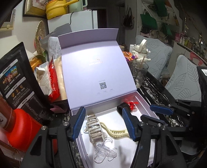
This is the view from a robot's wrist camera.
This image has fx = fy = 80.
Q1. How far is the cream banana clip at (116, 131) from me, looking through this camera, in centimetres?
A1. 19.6 centimetres.

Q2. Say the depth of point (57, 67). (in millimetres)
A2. About 234 millimetres.

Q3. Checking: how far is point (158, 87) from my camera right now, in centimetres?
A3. About 34.5 centimetres.

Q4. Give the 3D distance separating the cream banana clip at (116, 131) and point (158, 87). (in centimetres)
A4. Close to 31.8 centimetres.

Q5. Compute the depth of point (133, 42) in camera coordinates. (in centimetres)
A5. Its depth is about 165.9 centimetres.

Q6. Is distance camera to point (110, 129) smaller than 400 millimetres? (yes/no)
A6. Yes.

